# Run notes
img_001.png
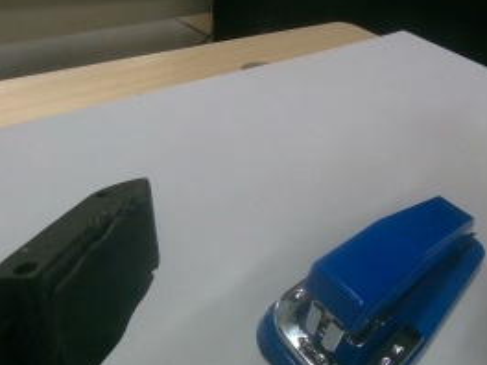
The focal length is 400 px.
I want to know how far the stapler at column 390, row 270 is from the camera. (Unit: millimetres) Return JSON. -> {"estimate_mm": 136}
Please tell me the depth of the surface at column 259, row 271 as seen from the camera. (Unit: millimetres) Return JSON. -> {"estimate_mm": 200}
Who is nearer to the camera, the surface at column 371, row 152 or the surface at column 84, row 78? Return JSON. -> {"estimate": "surface at column 371, row 152"}
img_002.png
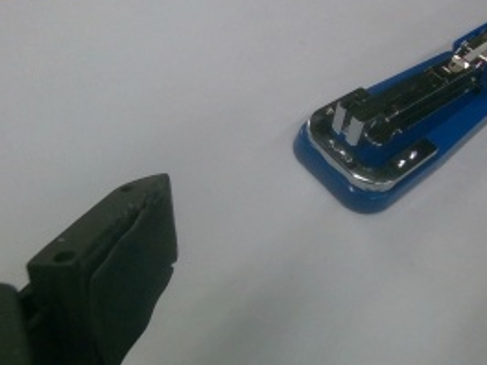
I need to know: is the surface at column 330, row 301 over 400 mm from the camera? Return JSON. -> {"estimate": false}
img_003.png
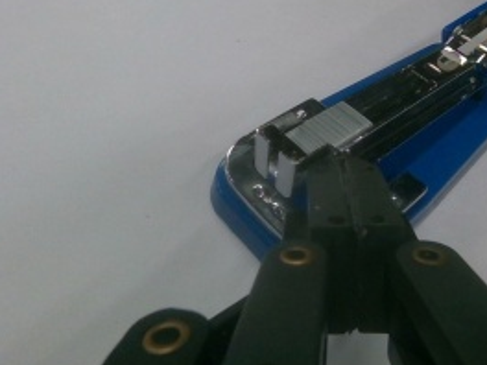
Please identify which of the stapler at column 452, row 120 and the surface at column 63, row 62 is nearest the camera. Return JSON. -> {"estimate": "stapler at column 452, row 120"}
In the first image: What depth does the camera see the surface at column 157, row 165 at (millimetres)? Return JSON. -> {"estimate_mm": 255}
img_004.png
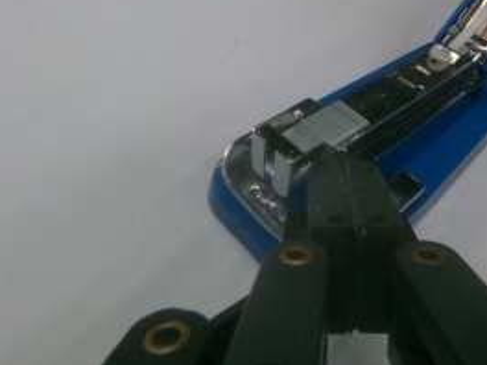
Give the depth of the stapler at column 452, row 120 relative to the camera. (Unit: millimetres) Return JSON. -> {"estimate_mm": 140}
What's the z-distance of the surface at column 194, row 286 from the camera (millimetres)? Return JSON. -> {"estimate_mm": 119}
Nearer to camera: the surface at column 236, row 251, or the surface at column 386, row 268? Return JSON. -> {"estimate": "surface at column 386, row 268"}
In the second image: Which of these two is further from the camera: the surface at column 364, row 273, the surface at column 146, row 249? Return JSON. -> {"estimate": "surface at column 364, row 273"}
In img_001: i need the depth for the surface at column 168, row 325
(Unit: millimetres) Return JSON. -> {"estimate_mm": 176}
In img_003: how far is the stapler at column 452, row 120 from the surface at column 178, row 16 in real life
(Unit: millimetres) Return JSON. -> {"estimate_mm": 142}
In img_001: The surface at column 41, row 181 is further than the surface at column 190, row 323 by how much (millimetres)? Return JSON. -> {"estimate_mm": 58}
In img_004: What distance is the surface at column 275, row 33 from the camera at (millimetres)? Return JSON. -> {"estimate_mm": 196}
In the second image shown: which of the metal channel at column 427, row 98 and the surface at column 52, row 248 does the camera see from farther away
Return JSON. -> {"estimate": "metal channel at column 427, row 98"}
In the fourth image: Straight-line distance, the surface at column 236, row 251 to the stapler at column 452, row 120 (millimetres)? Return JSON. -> {"estimate_mm": 93}
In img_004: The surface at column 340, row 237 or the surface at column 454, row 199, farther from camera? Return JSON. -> {"estimate": "surface at column 454, row 199"}
